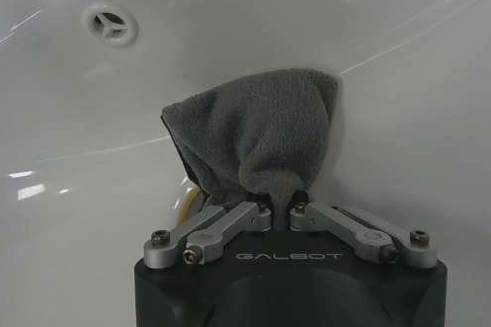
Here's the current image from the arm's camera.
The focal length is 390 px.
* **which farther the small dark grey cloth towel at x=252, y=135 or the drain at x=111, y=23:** The drain
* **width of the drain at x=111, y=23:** 3 cm
